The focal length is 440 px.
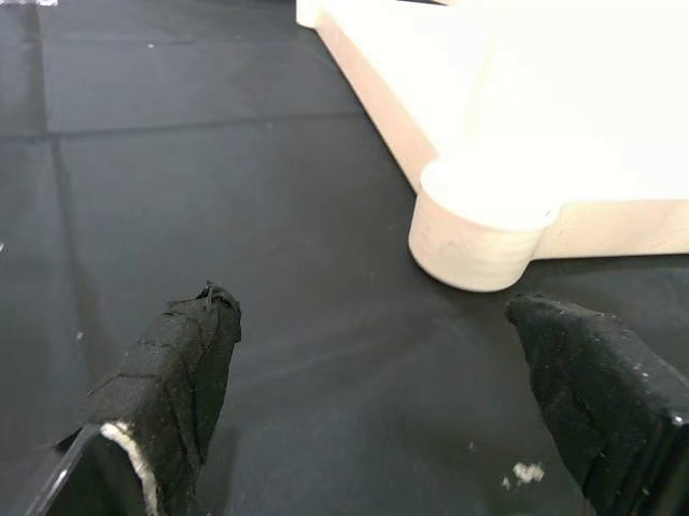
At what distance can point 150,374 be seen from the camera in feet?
0.214

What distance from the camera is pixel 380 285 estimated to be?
202 mm

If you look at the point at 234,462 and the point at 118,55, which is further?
the point at 118,55

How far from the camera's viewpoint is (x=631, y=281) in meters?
0.223

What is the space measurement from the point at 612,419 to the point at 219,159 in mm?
244

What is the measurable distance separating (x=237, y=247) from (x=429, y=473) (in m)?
0.127

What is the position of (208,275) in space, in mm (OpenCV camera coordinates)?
(-61, 9, 191)

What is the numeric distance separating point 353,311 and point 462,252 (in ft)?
0.177

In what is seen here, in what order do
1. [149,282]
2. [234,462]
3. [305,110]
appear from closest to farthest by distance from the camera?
[234,462], [149,282], [305,110]

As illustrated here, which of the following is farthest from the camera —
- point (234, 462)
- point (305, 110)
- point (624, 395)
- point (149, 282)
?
point (305, 110)

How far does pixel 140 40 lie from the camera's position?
1.335 ft

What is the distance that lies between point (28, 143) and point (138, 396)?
0.256 meters

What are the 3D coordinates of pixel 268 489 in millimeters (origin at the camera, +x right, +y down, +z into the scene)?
(-24, 71, 132)

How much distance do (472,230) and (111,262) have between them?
15.5 centimetres

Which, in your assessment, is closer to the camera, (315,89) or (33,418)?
(33,418)

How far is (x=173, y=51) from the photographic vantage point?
0.395 m

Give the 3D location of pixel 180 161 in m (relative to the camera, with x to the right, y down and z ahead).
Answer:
(-0.098, -0.056, 0.256)

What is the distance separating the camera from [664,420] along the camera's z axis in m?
0.060

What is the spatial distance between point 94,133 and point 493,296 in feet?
0.825

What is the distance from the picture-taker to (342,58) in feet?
1.250

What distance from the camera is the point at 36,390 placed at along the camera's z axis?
143mm

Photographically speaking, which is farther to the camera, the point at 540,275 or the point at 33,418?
the point at 540,275

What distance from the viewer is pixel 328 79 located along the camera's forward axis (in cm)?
38.6
